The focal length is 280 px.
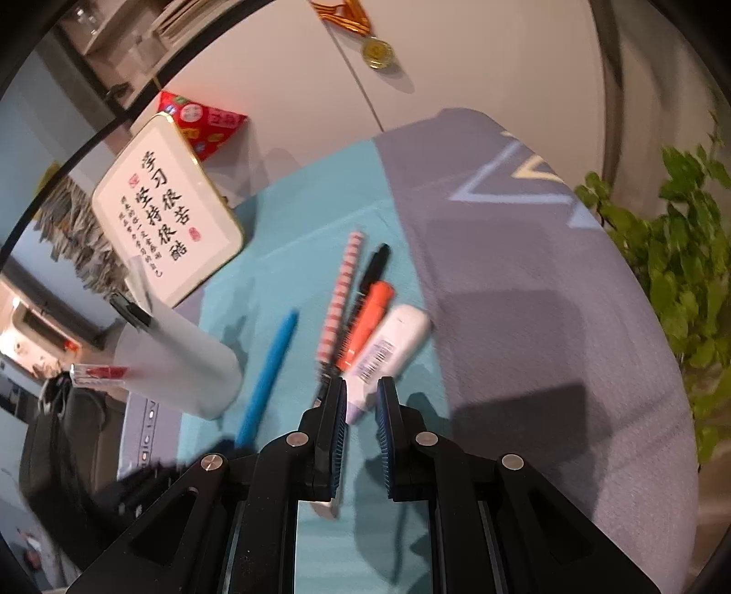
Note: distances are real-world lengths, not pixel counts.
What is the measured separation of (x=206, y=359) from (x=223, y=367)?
0.018 metres

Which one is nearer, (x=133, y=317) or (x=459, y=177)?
(x=133, y=317)

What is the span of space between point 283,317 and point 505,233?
189 millimetres

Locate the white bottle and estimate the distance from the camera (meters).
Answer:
[389, 347], 0.158 meters

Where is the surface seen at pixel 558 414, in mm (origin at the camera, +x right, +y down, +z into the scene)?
(101, 53, 113)

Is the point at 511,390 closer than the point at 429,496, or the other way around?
the point at 429,496

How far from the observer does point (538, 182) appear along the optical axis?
19.1 cm

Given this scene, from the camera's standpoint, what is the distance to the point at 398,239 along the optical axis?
223 millimetres

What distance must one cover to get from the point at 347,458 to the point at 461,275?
5.41 inches

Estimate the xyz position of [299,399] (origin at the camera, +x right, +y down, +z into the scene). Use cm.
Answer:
(-4.4, 6.0, 18.5)

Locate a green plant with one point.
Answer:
[676, 274]

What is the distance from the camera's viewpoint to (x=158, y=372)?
151mm

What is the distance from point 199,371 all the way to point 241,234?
19.8cm

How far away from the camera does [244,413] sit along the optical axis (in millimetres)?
197

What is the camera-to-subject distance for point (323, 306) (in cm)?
22.0

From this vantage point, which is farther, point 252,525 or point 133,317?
point 133,317

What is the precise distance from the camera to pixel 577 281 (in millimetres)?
141

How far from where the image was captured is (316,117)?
45.8cm

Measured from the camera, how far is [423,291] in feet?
0.618
